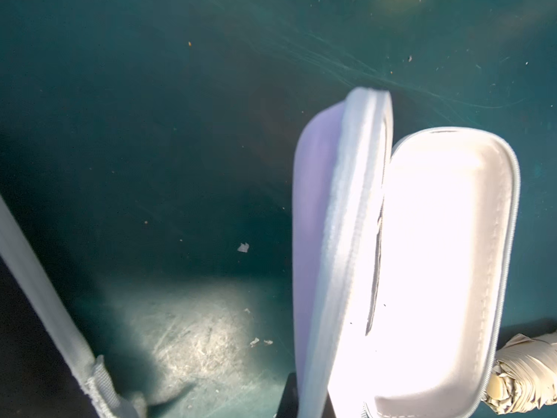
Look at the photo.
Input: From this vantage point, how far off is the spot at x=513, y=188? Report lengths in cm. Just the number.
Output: 14.9
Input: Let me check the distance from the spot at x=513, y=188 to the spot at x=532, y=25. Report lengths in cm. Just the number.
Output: 18.0
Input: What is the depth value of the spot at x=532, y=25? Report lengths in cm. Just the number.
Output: 21.8
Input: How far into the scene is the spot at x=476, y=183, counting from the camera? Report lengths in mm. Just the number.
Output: 150
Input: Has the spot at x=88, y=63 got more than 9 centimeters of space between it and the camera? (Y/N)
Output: Y
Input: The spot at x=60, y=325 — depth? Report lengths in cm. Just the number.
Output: 13.2
